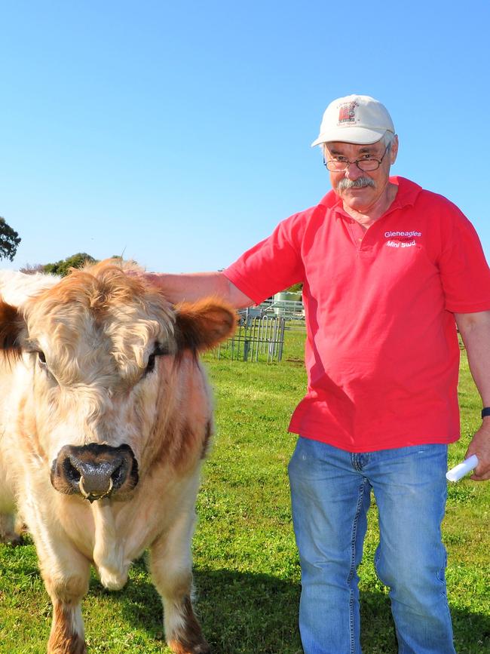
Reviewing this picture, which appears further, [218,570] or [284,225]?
[218,570]

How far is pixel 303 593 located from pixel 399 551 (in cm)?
71

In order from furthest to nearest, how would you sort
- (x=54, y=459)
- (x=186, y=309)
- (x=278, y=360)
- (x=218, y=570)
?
(x=278, y=360) > (x=218, y=570) > (x=186, y=309) > (x=54, y=459)

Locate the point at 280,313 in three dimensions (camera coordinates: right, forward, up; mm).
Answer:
(2552, 45344, 967)

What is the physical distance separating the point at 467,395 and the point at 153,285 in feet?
50.1

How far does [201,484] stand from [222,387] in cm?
765

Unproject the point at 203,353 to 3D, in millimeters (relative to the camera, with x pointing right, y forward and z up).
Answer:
(-262, 4051, -168)

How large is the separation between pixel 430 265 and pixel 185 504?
7.40 feet

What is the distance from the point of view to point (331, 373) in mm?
3430

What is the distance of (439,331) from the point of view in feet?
10.8

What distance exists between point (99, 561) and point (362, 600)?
2099 mm

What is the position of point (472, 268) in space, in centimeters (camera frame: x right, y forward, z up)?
(116, 325, 30)

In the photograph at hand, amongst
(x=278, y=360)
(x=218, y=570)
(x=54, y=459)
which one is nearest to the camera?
(x=54, y=459)

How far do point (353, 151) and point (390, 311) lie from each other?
899mm

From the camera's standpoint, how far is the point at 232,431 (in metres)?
10.7

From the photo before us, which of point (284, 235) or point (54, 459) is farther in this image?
point (284, 235)

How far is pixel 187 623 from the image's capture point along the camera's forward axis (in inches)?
167

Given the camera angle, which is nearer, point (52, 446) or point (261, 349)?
point (52, 446)

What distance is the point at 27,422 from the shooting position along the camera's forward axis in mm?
3887

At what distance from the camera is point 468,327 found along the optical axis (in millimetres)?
3352

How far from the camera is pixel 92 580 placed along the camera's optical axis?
5.04 m

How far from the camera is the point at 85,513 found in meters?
3.90

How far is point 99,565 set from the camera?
387 cm
